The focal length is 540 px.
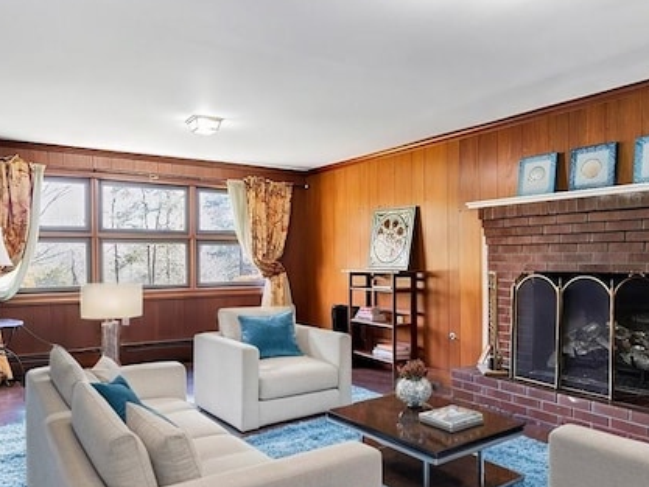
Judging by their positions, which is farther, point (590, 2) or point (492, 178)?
point (492, 178)

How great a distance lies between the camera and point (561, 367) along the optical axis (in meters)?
3.89

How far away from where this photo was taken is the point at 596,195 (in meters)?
3.71

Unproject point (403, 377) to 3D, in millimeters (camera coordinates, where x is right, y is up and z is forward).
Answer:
(447, -756, 3066)

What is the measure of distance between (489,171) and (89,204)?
401 cm

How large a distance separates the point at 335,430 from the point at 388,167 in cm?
301

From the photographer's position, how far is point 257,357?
145 inches

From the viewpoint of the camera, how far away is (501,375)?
4.25 meters

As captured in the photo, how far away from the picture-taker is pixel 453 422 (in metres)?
2.72

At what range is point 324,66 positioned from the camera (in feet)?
10.5

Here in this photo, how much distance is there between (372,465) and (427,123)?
3.44m

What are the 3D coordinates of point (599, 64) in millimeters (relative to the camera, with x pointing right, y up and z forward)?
(1643, 1070, 3246)

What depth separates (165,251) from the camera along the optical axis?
19.9 feet

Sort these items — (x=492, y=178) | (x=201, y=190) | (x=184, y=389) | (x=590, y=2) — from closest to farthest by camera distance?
(x=590, y=2) → (x=184, y=389) → (x=492, y=178) → (x=201, y=190)

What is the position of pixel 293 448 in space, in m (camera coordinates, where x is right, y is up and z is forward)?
(-0.20, -1.28, 3.36)

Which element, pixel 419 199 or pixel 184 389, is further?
pixel 419 199

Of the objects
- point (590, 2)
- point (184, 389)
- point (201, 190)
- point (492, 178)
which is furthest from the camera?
point (201, 190)

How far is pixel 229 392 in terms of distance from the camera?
378cm

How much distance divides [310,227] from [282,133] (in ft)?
7.53

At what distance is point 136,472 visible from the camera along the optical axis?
4.82 feet

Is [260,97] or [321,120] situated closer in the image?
[260,97]

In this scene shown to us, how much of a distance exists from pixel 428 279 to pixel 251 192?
2.43m

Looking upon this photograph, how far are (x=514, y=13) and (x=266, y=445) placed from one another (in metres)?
2.82
